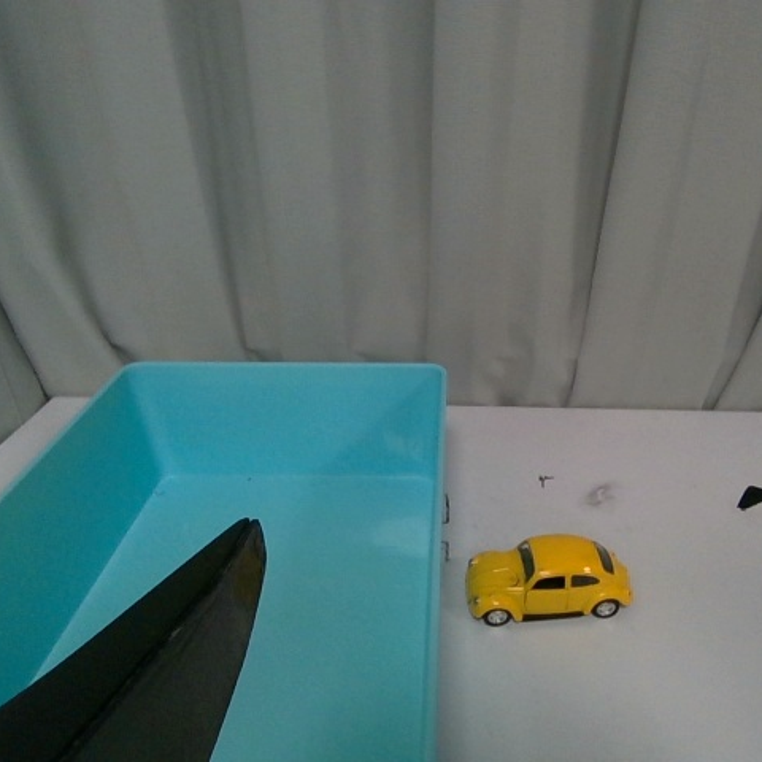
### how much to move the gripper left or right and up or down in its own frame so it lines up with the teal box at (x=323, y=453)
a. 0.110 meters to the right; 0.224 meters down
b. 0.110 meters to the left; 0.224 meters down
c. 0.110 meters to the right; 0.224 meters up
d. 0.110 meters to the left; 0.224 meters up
b.

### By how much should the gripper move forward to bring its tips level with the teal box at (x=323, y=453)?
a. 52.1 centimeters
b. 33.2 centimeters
b.

